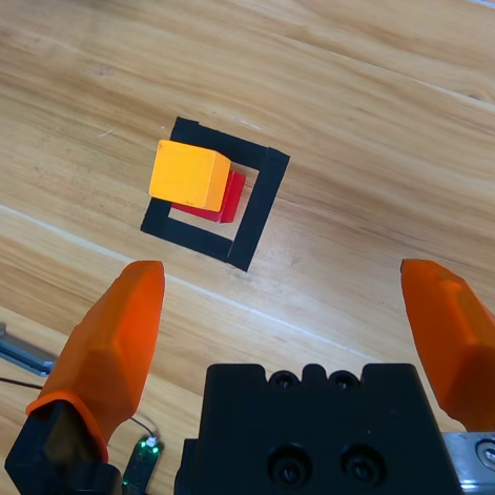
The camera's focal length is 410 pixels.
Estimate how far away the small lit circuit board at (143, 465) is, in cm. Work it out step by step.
True size ≈ 2.4 cm
Edge pixels: (129, 460), (154, 469)
Apparent size = √((154 − 129)² + (469 − 460)²) = 27 px
Depth = focal length × true size / apparent size = 410 × 2.4 / 27 = 36.4 cm
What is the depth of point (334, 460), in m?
0.064
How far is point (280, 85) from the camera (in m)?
0.333
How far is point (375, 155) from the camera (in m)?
0.325
